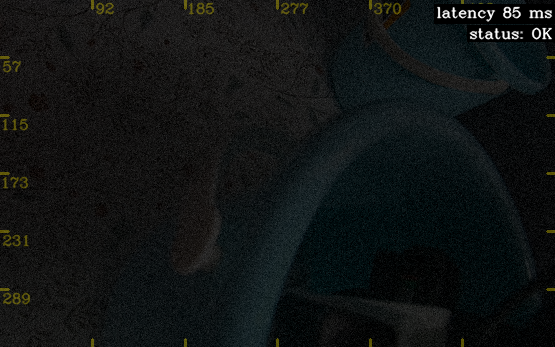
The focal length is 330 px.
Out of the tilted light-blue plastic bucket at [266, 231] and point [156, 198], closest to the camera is the tilted light-blue plastic bucket at [266, 231].
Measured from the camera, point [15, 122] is 234 millimetres away.
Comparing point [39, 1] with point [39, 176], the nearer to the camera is point [39, 176].
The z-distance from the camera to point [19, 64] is 253 millimetres.
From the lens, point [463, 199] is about 163 millimetres away.
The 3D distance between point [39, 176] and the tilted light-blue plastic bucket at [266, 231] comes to 241 millimetres.
